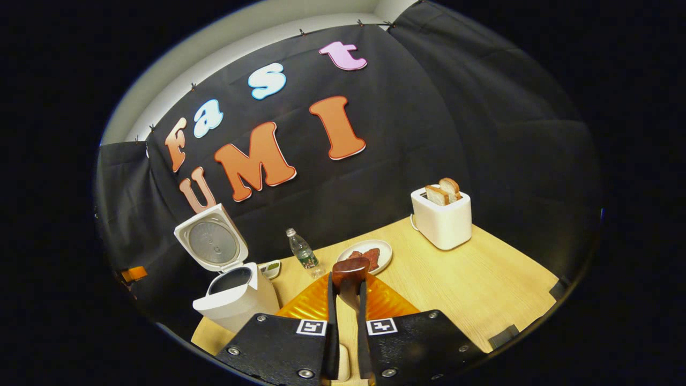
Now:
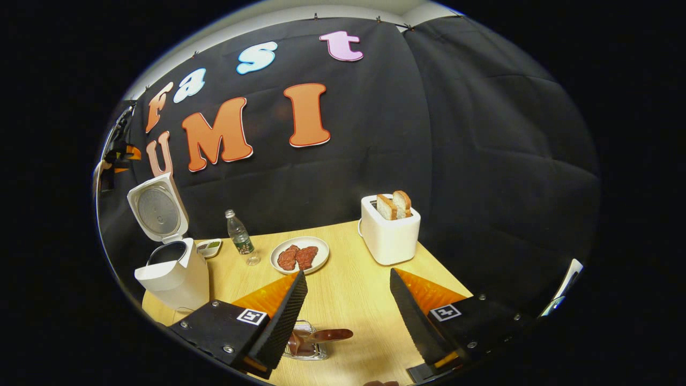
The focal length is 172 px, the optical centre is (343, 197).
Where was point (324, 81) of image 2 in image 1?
[342, 93]
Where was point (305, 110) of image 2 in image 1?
[335, 123]
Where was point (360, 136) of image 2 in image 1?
[392, 138]
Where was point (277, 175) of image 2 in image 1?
[325, 188]
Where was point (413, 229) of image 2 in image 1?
[466, 210]
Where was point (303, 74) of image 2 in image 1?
[320, 89]
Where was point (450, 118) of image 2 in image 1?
[464, 103]
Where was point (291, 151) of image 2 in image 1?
[333, 165]
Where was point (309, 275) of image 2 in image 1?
[378, 274]
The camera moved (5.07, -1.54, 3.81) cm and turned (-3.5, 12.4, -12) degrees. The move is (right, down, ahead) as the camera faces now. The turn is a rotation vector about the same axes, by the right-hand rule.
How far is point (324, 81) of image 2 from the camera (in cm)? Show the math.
Same point in image 1: (342, 93)
Lens distortion: too large to triangulate
Depth ≈ 52.7 cm
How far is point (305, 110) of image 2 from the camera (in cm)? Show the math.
Same point in image 1: (335, 123)
Lens distortion: too large to triangulate
Depth ≈ 56.5 cm
